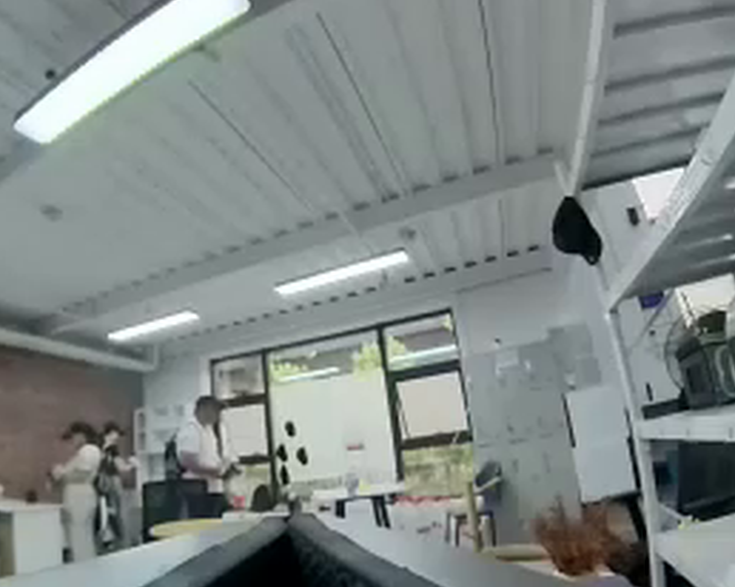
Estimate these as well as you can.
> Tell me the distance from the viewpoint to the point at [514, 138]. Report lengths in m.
Its depth is about 2.86m.
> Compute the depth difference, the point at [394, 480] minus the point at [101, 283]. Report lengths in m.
by 0.83m
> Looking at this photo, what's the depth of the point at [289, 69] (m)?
Around 2.03m.
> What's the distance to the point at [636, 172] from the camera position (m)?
Estimated at 1.46m.
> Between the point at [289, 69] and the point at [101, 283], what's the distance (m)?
My estimate is 2.99m.
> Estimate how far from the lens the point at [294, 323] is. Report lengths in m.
5.19m, roughly.
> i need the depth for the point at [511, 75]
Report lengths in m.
2.32m.
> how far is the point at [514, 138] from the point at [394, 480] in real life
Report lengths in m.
About 3.60m.
